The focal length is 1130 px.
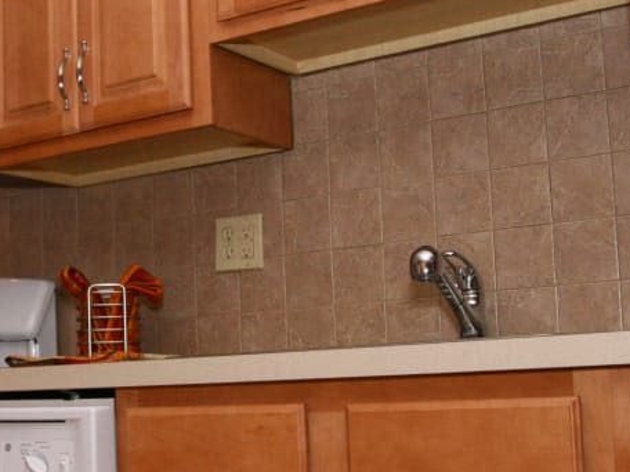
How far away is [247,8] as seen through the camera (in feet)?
6.77

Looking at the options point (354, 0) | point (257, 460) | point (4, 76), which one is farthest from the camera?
point (4, 76)

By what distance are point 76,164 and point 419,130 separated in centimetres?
79

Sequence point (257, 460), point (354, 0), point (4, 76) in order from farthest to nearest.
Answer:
point (4, 76)
point (354, 0)
point (257, 460)

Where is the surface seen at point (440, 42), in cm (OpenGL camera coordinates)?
(24, 37, -223)

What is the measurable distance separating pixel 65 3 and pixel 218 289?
0.68 meters

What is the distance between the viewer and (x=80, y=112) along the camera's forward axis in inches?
89.5

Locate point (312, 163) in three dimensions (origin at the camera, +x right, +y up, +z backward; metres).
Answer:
(-0.01, 0.15, -2.36)

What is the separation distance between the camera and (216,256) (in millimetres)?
2455

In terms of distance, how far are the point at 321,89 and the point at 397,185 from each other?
0.27 metres

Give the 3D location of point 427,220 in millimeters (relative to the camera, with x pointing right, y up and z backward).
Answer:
(215, 30, -2216)

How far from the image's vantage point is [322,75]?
7.75 feet

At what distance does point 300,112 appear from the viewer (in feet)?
7.82

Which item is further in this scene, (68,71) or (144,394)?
(68,71)

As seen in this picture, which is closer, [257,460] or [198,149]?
[257,460]

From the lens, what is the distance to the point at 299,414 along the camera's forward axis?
1.64 m

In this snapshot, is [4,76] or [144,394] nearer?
[144,394]

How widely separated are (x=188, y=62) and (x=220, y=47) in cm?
7

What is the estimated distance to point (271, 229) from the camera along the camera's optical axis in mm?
2390

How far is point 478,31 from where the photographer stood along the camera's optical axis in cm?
219

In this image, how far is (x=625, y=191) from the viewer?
2047mm

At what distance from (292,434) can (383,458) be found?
0.48ft

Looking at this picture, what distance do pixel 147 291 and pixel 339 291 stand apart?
16.4 inches
